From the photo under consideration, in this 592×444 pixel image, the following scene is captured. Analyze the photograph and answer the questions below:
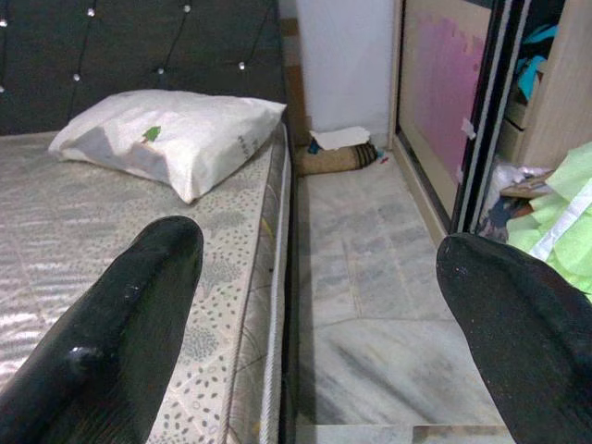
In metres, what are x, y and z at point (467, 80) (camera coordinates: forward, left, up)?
(0.903, -0.408, 0.342)

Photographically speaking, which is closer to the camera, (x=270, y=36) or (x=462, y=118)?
(x=462, y=118)

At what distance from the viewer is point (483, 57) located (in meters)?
0.81

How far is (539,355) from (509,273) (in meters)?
0.02

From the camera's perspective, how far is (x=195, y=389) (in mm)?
477

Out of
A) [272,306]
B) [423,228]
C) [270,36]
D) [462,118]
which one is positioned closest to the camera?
[272,306]

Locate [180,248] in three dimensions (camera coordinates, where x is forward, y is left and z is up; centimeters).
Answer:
(8.8, 2.7, -0.6)

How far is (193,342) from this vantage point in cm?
53.7

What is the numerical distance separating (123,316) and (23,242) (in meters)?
0.90

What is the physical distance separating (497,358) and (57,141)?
4.075 feet

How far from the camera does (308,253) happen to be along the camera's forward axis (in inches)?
48.98

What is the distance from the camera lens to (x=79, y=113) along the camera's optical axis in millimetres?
1266

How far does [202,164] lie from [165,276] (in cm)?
78.6

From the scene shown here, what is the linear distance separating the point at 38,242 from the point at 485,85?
101.1cm

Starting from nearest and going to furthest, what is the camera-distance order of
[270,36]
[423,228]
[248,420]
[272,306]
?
1. [248,420]
2. [272,306]
3. [270,36]
4. [423,228]

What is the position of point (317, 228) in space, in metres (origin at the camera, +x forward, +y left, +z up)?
(1.345, -0.069, -0.026)

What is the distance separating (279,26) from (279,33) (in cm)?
2.0

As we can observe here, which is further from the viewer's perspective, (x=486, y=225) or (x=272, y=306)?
(x=486, y=225)

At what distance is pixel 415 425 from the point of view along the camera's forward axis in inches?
31.41

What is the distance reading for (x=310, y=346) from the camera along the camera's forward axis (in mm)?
969

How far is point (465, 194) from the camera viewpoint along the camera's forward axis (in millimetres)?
976

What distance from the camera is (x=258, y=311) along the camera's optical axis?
0.60 metres

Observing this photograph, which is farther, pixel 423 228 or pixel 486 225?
pixel 423 228
